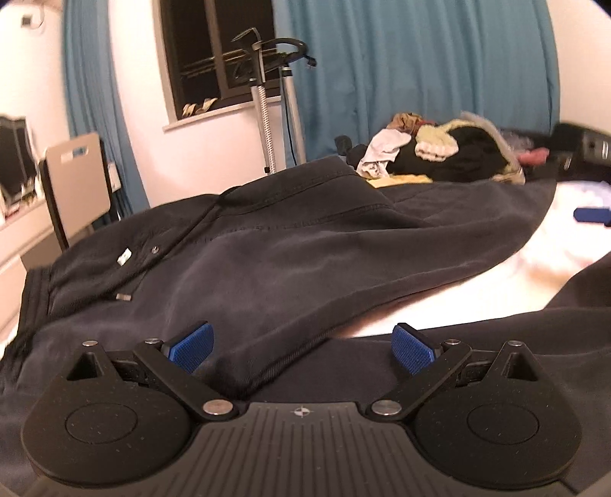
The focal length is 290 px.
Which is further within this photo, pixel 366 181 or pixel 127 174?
pixel 127 174

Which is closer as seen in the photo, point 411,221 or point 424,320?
point 424,320

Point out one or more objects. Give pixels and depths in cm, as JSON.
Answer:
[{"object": "pale bed sheet", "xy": [451, 310], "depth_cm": 23.0}, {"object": "chair", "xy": [76, 184], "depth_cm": 79.3}, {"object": "garment steamer stand", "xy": [264, 115], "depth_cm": 102.1}]

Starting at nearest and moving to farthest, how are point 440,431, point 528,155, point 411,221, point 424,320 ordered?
point 440,431 < point 424,320 < point 411,221 < point 528,155

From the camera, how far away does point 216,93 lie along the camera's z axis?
141.3cm

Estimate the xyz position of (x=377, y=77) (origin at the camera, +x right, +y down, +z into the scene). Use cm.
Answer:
(36.9, -87.5, 116.9)

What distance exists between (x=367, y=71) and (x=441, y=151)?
23.97 inches

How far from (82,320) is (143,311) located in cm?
7.1

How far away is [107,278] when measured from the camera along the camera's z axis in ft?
0.977

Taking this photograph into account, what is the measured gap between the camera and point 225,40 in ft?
4.007

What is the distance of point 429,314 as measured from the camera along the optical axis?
230 millimetres

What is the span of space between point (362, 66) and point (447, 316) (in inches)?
53.05

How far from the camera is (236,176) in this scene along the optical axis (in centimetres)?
151.9

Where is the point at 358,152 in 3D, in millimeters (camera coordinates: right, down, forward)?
(258, -476, 1241)

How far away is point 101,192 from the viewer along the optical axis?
3.085 feet

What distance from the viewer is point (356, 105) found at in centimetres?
126.0

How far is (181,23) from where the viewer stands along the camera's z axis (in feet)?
3.816

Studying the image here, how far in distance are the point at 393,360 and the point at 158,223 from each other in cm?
33.9
